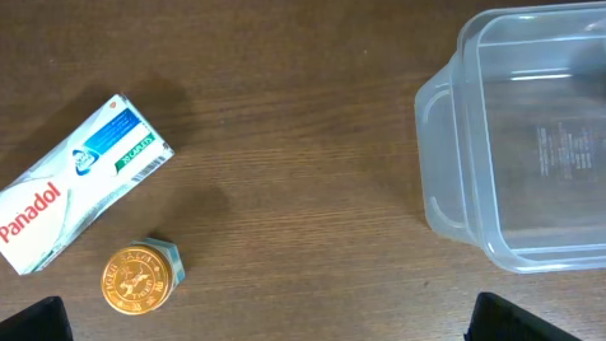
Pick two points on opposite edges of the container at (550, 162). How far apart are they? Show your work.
Physical span ≈ 13.2 cm
Opposite edges: (544, 7), (561, 268)
Span in pixels = √((561 − 544)² + (268 − 7)²) = 262 px
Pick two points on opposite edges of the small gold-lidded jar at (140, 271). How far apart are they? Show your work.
Physical span ≈ 3.8 cm
Opposite edges: (132, 245), (152, 310)
Span in pixels = √((152 − 132)² + (310 − 245)²) = 68 px
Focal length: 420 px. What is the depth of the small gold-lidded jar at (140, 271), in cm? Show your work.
Distance from the camera = focal length × physical span ÷ span in pixels = 420 × 3.8 ÷ 68 = 23.5 cm
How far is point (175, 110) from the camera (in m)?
0.297
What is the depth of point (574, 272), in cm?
29.8
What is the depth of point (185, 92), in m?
0.298
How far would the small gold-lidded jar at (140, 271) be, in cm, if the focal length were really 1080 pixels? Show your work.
Distance from the camera = focal length × physical span ÷ span in pixels = 1080 × 3.8 ÷ 68 = 60.4 cm
